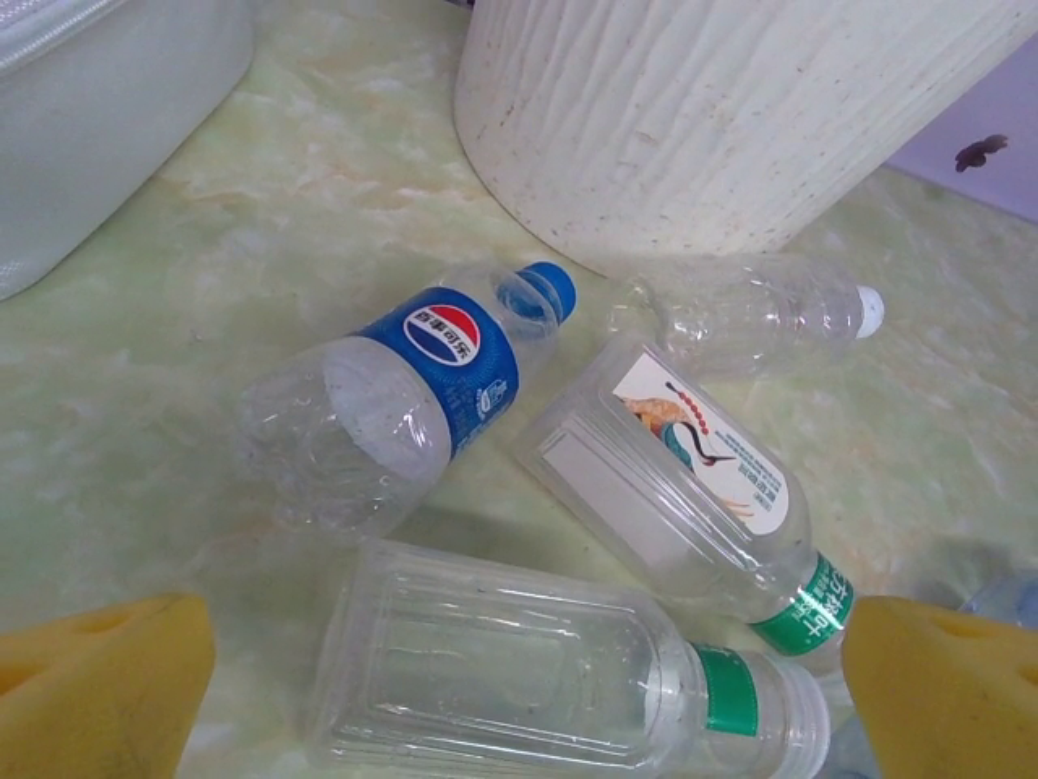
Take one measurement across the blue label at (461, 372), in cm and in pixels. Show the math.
Physical size: about 5.1 cm
Endpoints: (405, 301), (496, 416)
Size in pixels = sqrt((496 - 405)^2 + (416 - 301)^2) = 147 px
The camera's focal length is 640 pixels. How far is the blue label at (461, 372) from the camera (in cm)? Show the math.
Distance from the camera = focal length * physical size / size in pixels = 640 * 5.1 / 147 = 22.2 cm
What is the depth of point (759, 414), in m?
0.334
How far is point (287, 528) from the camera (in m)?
0.221
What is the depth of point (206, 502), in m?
0.216
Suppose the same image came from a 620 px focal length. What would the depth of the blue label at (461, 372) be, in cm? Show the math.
Distance from the camera = focal length * physical size / size in pixels = 620 * 5.1 / 147 = 21.5 cm
